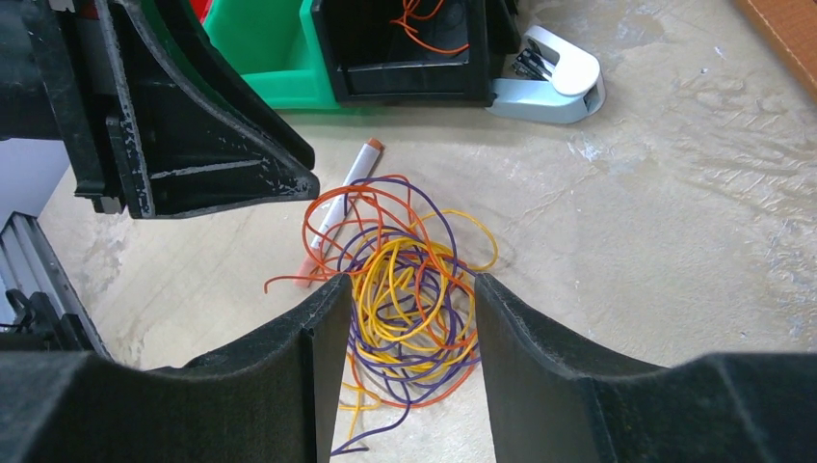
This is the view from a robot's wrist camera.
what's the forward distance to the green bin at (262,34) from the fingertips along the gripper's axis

About 288 mm, forward only.

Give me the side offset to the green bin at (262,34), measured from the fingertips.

Should be 134 mm left.

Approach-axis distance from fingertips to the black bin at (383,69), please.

It's 178 mm.

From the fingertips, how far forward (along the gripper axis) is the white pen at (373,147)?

Approximately 165 mm.

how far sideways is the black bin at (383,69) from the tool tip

Roughly 20 mm left for the black bin at (383,69).

